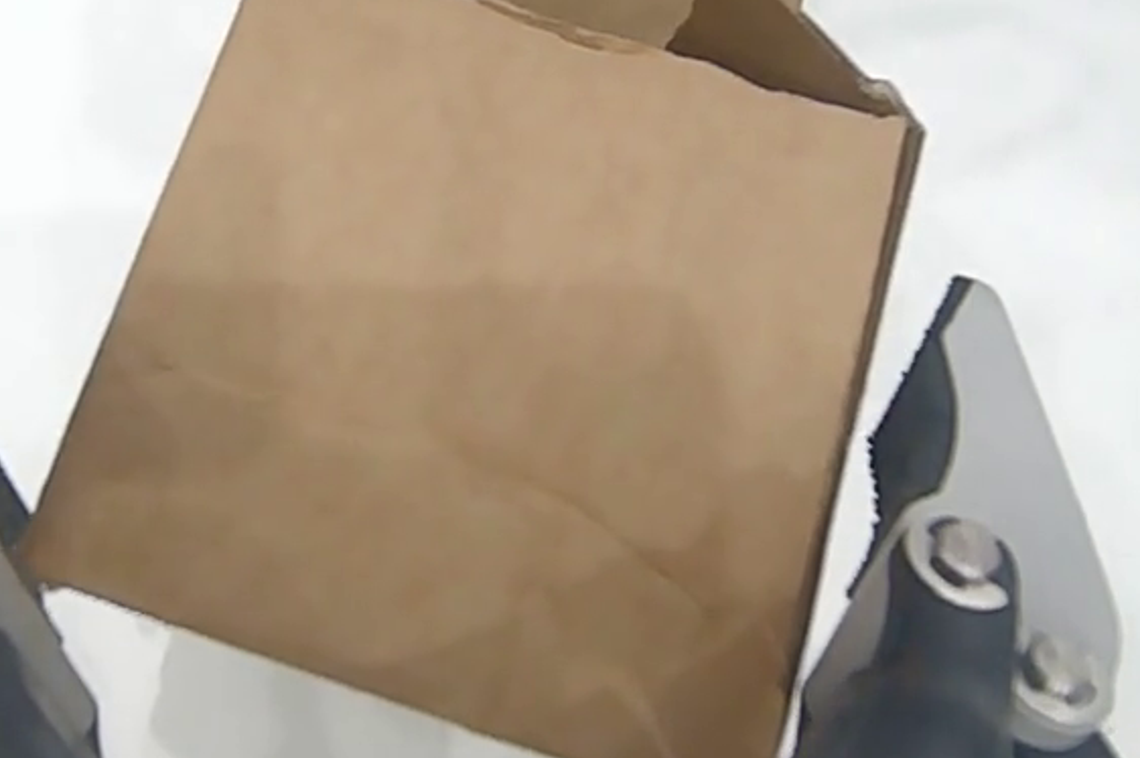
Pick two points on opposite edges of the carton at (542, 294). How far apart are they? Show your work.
Actual size: about 8.1 cm
Edge pixels: (174, 165), (857, 405)
Size in the image = sqrt((857 - 174)^2 + (405 - 165)^2) = 724 px
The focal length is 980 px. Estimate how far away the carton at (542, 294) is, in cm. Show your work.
Depth = focal length * actual size / size in the image = 980 * 8.1 / 724 = 11.0 cm
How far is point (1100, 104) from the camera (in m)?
0.200
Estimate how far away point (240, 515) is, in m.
0.097
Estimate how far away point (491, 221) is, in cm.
10.8
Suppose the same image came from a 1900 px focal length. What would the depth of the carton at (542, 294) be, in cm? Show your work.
Depth = focal length * actual size / size in the image = 1900 * 8.1 / 724 = 21.3 cm
